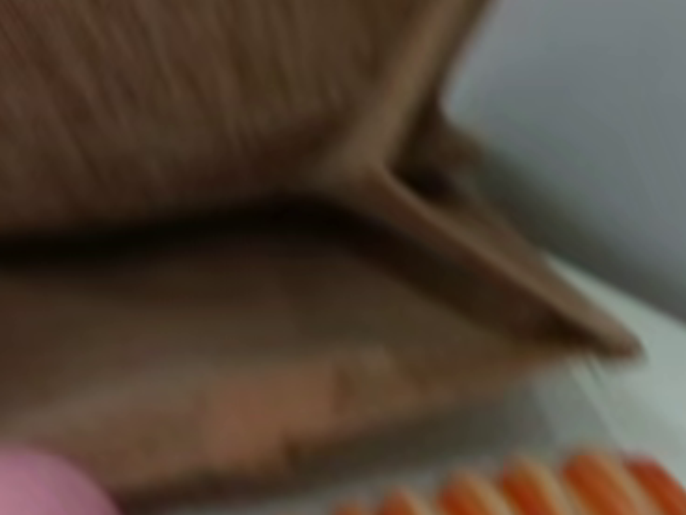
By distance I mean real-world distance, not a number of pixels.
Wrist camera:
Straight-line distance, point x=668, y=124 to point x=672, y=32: 4.1 cm.
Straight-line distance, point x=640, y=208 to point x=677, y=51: 7.9 cm.
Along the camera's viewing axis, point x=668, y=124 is 51.2 cm out.
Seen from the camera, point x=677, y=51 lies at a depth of 49.6 cm.
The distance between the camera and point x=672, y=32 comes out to 49.6 cm.
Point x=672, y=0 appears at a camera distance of 49.2 cm.
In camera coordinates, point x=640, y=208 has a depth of 53.9 cm.
